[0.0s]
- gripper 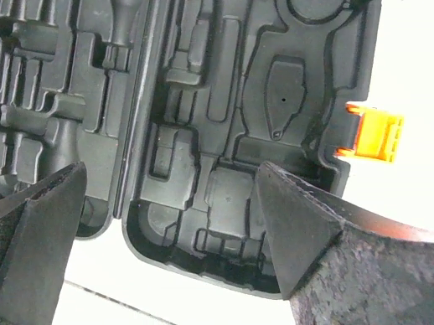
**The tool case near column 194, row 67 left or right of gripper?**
Right

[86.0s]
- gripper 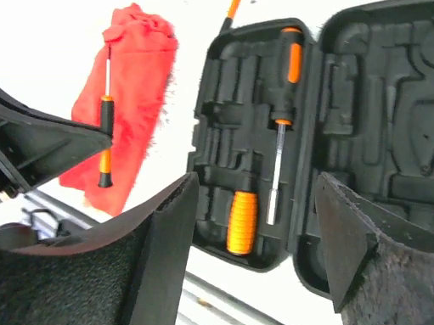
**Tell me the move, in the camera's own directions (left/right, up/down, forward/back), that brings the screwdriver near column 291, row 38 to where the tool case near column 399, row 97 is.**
8.7 centimeters right, 6.5 centimeters down, 4.8 centimeters back

